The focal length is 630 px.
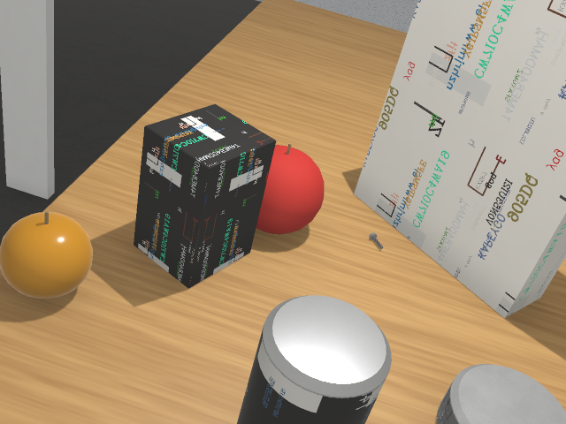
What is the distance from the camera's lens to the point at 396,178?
604 mm

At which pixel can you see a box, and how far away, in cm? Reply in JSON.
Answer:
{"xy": [201, 192], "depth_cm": 44.0}

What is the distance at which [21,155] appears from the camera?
1.790 meters

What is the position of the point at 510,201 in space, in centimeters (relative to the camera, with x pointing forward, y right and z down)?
(51.2, 18.6, -0.8)

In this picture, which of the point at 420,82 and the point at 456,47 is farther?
the point at 420,82

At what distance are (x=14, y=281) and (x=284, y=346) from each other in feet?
0.729

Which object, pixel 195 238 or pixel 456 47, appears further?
pixel 456 47

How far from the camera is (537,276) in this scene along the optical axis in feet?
1.736

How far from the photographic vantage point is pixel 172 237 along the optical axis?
0.480 meters

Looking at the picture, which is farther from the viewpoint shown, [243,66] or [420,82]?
[243,66]

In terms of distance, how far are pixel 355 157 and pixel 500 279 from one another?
0.799 feet

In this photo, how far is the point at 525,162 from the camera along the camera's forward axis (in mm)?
494

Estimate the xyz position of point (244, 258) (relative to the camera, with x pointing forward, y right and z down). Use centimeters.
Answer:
(53.6, -3.3, 4.0)

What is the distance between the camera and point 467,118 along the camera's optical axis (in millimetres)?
527

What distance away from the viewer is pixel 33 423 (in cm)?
37.2

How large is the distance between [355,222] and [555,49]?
0.792 feet

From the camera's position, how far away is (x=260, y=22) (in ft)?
3.372

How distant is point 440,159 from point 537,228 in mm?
104
